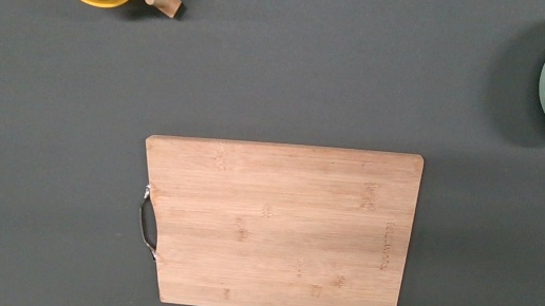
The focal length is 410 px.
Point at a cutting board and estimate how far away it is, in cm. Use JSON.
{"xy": [282, 229], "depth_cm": 52.1}
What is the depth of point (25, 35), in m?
0.465
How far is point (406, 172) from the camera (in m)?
0.480
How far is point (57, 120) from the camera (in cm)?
50.1
